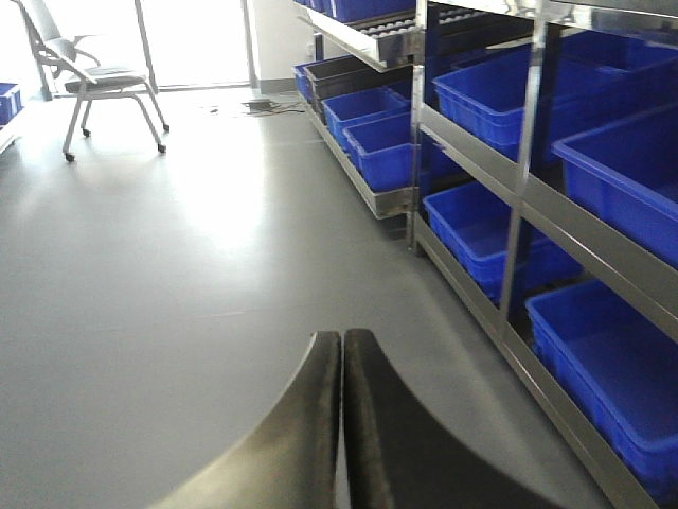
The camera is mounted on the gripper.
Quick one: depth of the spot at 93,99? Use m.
Depth: 3.018 m.
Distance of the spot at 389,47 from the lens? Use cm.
174.2 cm from the camera.
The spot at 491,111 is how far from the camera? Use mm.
1234 mm or so.
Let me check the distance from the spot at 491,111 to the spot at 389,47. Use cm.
Estimated: 63.8 cm.
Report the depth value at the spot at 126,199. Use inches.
Depth: 101.1 in.
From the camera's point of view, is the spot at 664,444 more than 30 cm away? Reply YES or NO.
YES.
